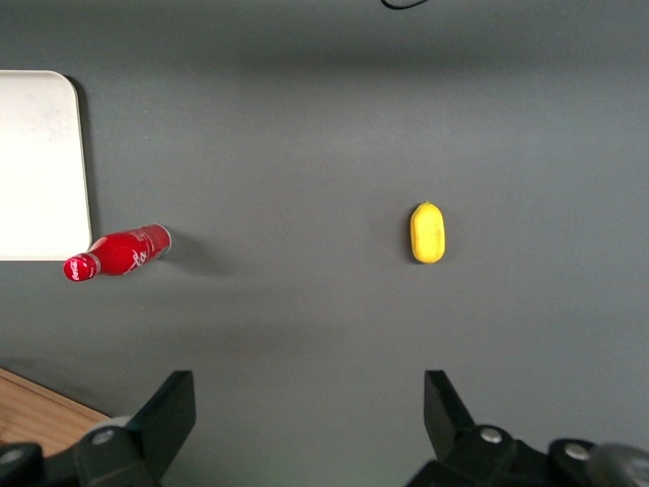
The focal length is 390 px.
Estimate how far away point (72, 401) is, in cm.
61.9
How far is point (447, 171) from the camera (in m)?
0.575
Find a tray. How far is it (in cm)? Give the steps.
Pixel: (40, 162)
Edge pixels: (46, 71), (46, 260)
Span in the image = 260 - 71 = 189 px
Physical span ≈ 27.1 cm
Distance = focal length × physical span / span in the image = 390 × 27.1 / 189 = 55.9 cm
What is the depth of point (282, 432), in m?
0.638
